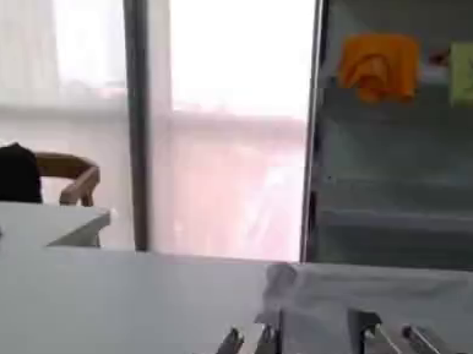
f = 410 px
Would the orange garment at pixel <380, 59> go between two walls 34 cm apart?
Yep

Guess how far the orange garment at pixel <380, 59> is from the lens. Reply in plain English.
Depth: 92 cm.

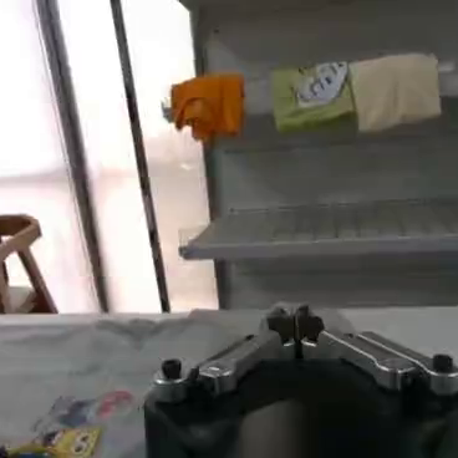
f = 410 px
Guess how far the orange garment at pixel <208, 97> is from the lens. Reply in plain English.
Depth: 97 cm.

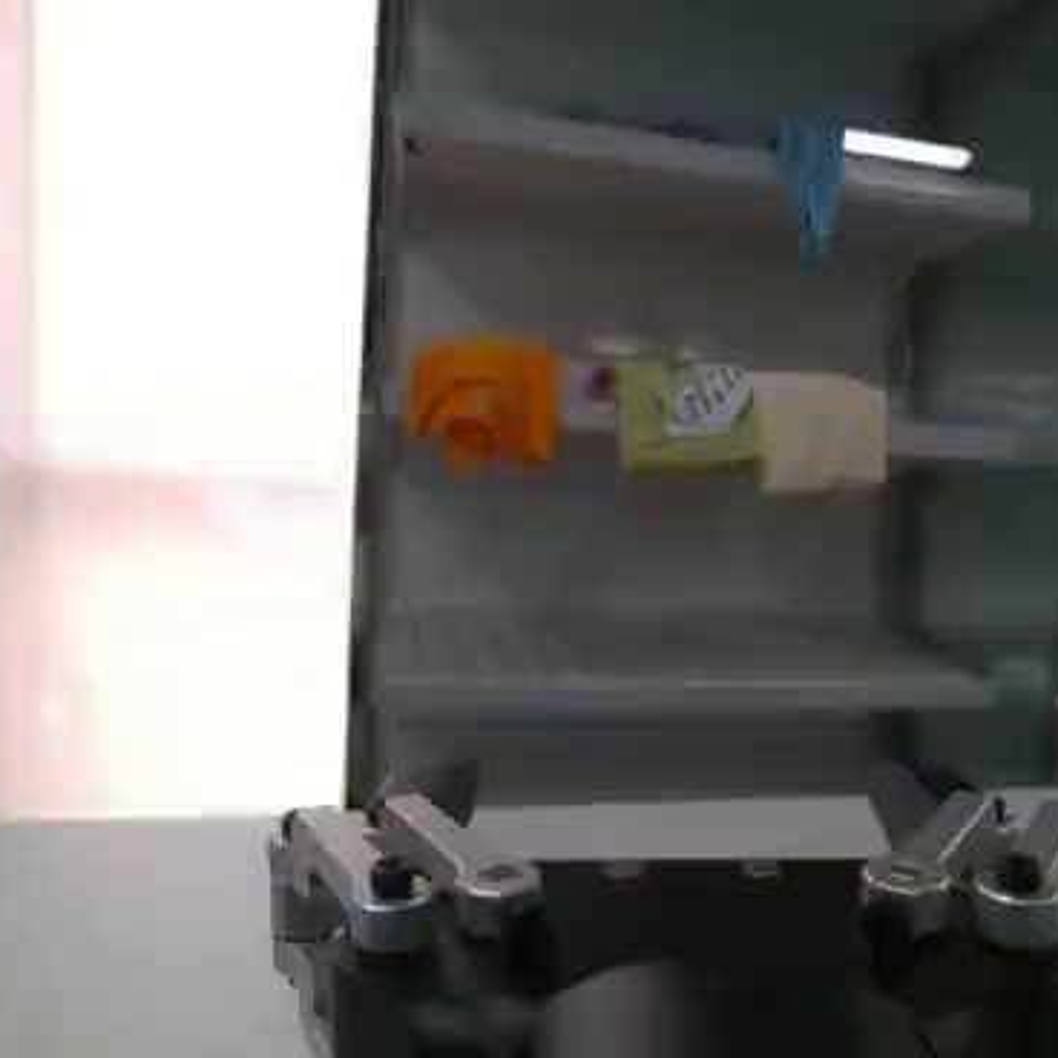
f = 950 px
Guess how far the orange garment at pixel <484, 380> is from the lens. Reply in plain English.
Depth: 113 cm.

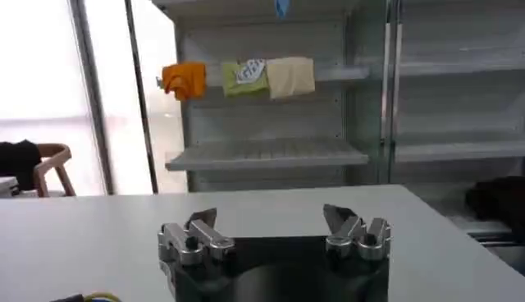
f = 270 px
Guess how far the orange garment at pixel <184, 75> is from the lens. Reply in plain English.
Depth: 110 cm.

